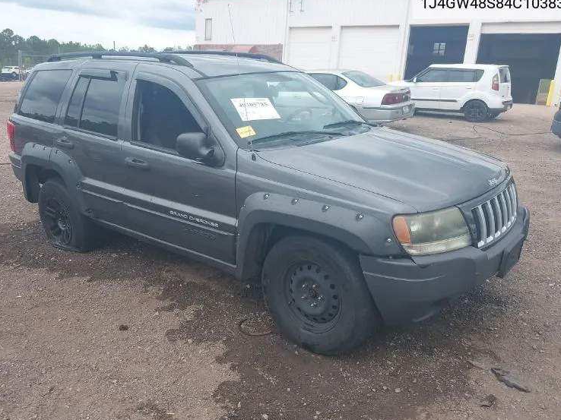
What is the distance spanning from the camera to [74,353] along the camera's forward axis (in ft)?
10.8

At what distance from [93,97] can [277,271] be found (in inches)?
91.7

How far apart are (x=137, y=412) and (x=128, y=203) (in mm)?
1822

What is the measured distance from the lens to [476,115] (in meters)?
15.0

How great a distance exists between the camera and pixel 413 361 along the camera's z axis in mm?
3263

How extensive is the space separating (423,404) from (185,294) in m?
2.07

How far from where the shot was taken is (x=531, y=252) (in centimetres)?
504

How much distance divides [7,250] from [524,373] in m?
4.62

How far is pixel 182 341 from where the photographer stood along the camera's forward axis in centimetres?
347

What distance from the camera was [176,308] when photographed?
3904 millimetres

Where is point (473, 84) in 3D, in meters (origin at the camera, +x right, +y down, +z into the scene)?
(5.49, -3.57, 14.72)

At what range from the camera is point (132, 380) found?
3.04 meters

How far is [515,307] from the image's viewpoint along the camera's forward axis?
3.95 metres

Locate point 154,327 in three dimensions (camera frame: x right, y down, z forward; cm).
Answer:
(-91, 85, 364)

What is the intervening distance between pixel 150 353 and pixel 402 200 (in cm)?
189

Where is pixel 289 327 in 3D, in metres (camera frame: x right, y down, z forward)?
(0.06, 0.78, 3.36)

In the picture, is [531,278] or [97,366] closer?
[97,366]

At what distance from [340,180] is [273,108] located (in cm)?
109

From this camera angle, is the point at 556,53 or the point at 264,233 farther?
the point at 556,53

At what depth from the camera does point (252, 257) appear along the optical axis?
3413 millimetres

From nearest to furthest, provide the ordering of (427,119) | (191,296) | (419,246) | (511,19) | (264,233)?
(419,246) < (264,233) < (191,296) < (427,119) < (511,19)

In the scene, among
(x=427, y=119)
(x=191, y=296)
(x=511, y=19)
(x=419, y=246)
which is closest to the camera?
(x=419, y=246)

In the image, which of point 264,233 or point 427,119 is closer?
point 264,233
